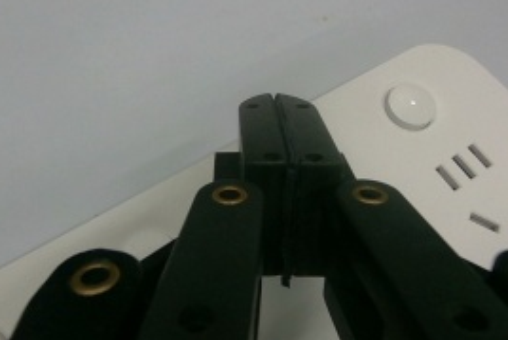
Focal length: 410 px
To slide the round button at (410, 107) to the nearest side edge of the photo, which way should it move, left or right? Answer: right
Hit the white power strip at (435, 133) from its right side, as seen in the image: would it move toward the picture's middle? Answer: yes
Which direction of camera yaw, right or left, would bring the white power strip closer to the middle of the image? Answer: right
